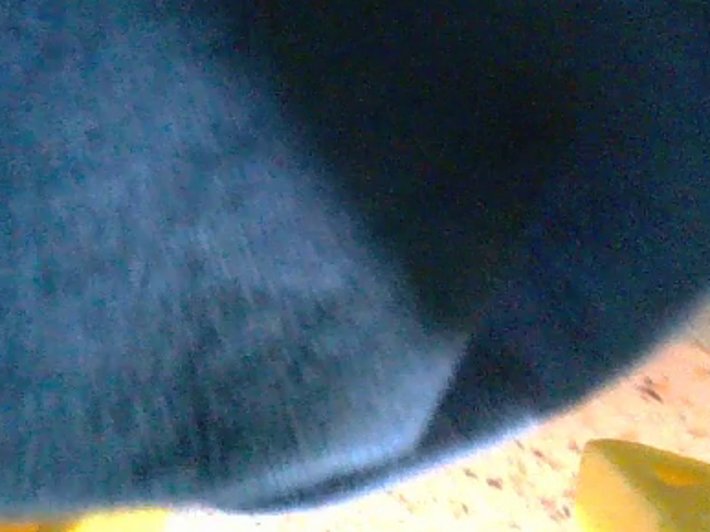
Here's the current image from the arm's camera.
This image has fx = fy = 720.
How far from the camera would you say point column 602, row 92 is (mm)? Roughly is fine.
90 mm
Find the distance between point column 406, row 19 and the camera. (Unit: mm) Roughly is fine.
92 mm
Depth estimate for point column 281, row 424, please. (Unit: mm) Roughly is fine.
102 mm
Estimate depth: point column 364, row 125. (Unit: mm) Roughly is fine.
99 mm
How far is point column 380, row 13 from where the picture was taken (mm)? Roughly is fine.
92 mm
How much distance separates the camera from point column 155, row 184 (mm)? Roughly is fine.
103 mm
